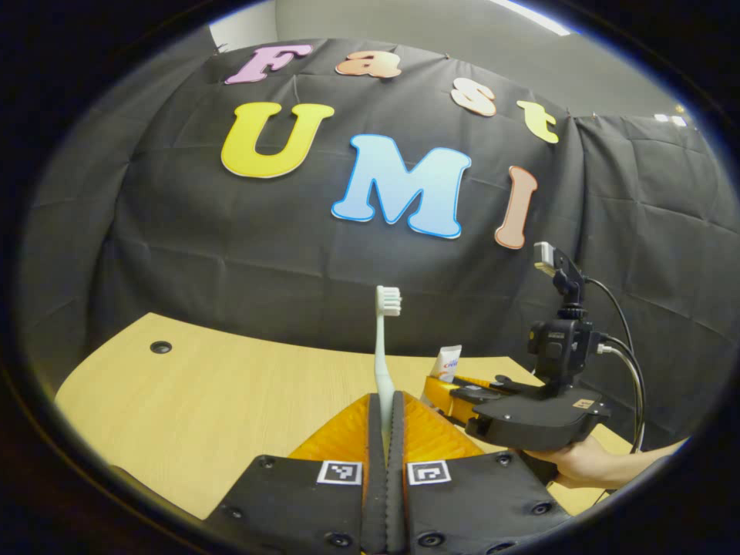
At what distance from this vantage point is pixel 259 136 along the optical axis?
0.623 metres

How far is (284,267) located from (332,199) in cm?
27.2

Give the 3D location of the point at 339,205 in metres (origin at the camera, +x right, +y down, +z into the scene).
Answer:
(-0.094, -0.247, 0.713)

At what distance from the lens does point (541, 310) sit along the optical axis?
0.857 metres

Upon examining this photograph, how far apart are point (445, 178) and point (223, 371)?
881 millimetres

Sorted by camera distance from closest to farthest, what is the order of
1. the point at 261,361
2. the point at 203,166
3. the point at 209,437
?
the point at 209,437
the point at 261,361
the point at 203,166

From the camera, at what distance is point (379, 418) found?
0.104 m

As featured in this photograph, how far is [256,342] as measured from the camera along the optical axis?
600 mm

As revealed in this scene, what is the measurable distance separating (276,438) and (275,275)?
0.525 m

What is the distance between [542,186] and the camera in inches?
30.18

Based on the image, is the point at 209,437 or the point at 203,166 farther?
the point at 203,166

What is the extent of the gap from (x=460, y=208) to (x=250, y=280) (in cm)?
71.8

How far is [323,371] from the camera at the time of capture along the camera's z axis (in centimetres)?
54.8

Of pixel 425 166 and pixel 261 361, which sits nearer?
pixel 261 361

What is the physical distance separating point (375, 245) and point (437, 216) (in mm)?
224

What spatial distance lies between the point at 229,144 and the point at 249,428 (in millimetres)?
880

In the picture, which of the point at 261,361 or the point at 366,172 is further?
the point at 366,172

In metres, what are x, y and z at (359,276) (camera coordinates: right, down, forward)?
(-0.032, -0.004, 0.748)

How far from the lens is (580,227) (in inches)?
31.84

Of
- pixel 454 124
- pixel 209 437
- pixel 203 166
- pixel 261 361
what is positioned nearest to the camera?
pixel 209 437

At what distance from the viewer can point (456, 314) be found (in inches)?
31.69

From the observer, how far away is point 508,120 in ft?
2.349

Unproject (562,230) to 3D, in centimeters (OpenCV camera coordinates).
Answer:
(82.2, -23.5, 80.5)
